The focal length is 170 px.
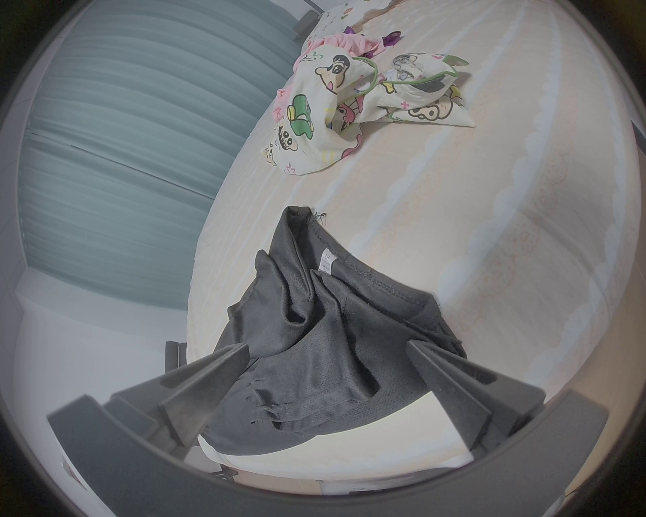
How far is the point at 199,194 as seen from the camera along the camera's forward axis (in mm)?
1266

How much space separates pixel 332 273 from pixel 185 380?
0.130 m

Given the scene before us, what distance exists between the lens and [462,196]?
9.3 centimetres

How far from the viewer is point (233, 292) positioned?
329 mm

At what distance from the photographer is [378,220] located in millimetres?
139

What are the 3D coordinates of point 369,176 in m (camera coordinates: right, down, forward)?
(0.046, -0.079, 0.156)

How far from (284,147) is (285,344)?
0.254 metres

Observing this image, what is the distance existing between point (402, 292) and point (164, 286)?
2.412m

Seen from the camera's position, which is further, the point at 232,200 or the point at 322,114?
the point at 232,200

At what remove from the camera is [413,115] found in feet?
0.401

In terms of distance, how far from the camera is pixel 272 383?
0.496 ft

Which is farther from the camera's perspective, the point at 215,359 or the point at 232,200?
the point at 232,200

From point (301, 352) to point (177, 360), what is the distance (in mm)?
2371

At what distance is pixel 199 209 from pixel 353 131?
1664 mm

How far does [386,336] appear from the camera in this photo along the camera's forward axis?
10.3 centimetres

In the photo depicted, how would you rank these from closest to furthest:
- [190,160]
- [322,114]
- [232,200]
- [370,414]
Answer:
1. [370,414]
2. [322,114]
3. [232,200]
4. [190,160]

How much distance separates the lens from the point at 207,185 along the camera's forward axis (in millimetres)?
1255

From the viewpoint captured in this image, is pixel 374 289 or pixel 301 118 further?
pixel 301 118

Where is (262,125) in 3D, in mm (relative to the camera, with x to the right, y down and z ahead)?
(-294, -658, 701)

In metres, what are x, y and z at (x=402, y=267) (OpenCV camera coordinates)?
(0.055, 0.006, 0.115)

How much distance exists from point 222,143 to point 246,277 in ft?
4.642

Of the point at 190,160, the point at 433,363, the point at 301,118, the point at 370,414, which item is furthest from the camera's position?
the point at 190,160

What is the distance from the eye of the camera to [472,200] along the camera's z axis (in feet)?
0.288
